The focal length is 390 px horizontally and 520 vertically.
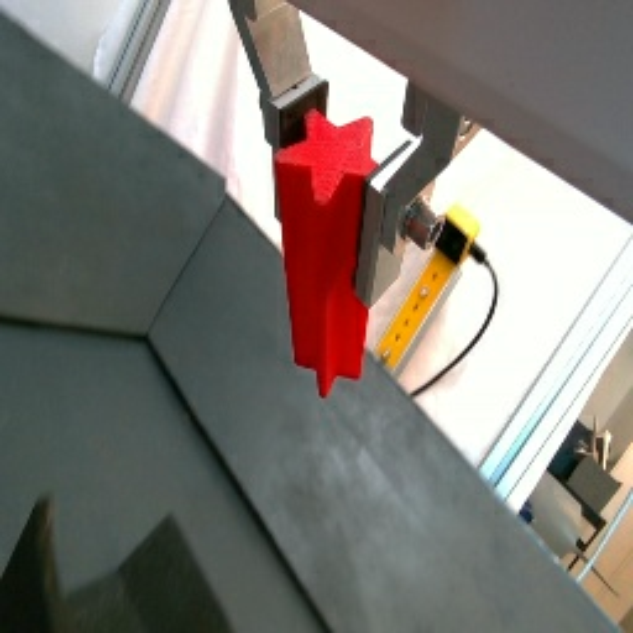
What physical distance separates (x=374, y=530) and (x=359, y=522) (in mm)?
15

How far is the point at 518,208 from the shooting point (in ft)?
1.694

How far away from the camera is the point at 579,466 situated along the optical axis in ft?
9.881

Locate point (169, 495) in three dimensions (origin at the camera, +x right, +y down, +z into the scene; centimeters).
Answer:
(-12.0, 11.4, 33.0)

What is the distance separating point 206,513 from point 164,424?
3.46 inches

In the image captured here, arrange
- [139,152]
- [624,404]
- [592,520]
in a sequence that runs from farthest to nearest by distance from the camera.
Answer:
[624,404], [592,520], [139,152]

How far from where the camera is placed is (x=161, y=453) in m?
0.359

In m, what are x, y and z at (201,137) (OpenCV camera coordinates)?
(-0.208, -0.264, 0.746)

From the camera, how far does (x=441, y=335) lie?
55.1 centimetres

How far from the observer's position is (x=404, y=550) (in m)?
0.371

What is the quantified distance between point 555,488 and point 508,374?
2233 millimetres

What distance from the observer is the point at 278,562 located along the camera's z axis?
0.364m

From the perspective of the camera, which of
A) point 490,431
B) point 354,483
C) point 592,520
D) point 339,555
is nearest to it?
point 339,555

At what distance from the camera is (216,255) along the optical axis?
0.534 meters

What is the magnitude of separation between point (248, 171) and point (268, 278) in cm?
23.6

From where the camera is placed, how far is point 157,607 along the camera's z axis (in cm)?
23.9

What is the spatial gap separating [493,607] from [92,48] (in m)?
1.033

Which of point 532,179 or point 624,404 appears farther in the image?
point 624,404

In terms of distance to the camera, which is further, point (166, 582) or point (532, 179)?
point (532, 179)

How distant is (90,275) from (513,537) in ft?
1.567

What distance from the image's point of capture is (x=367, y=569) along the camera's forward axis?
0.359 metres

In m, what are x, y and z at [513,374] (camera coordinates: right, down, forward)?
(0.263, 0.053, 0.495)

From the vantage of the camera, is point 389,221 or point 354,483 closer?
point 389,221
